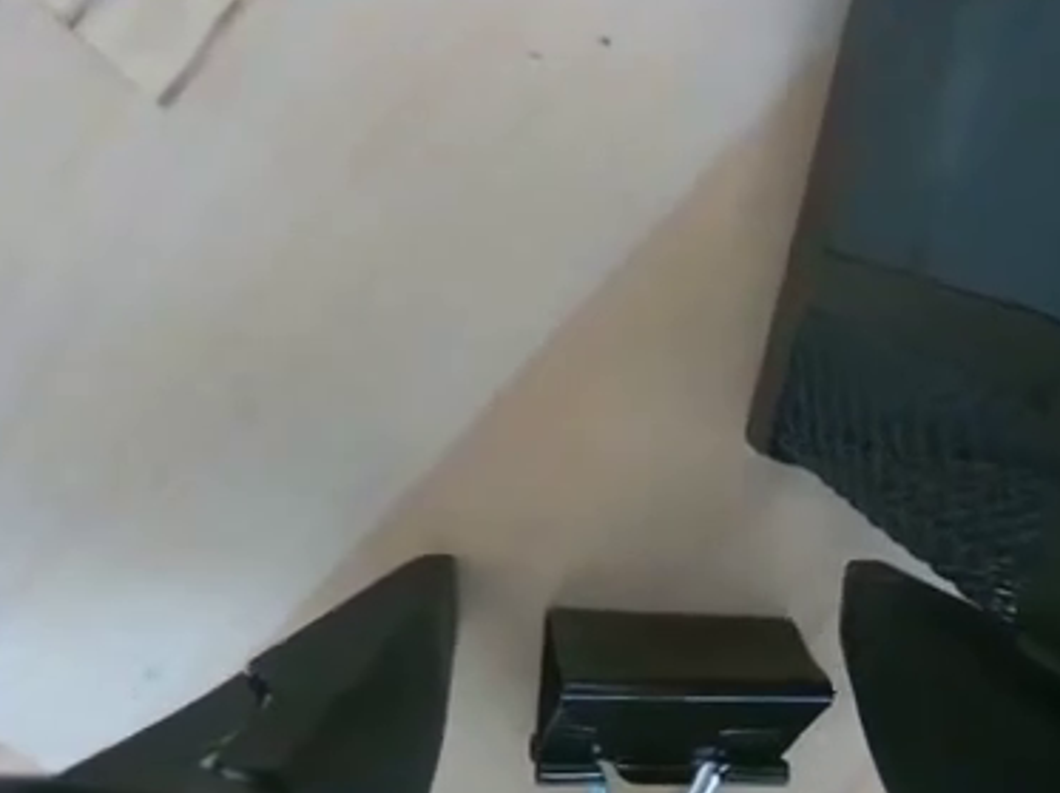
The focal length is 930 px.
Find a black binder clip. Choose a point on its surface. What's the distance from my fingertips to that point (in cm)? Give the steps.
Where the fingertips would meet: pixel (651, 592), depth ≈ 10.9 cm
Black binder clip: pixel (683, 694), depth ≈ 10.3 cm
Ahead = object depth - fingertip depth = 10.3 - 10.9 = -0.6 cm
Right of the fingertips ≈ 0.3 cm
Down from the fingertips ≈ 1.0 cm
Straight-line distance = sqrt(ahead^2 + right^2 + down^2) = sqrt((-0.6)^2 + 0.3^2 + 1.0^2) = 1.2 cm
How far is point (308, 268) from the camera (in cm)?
9.6
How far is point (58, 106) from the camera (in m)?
0.087
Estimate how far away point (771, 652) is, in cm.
11.0
